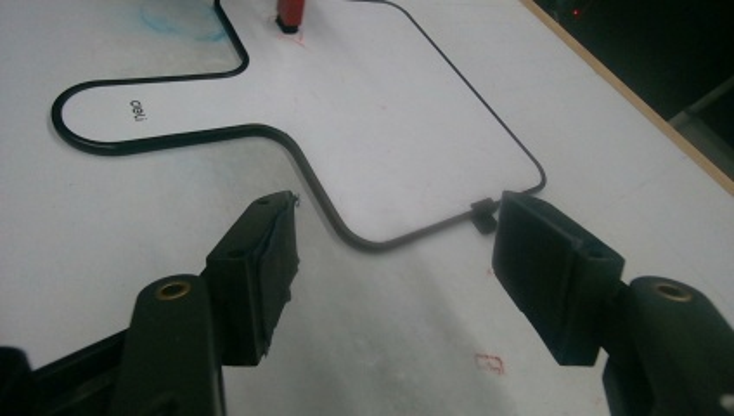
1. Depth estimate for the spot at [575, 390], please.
0.169 meters
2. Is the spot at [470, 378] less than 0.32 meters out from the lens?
yep
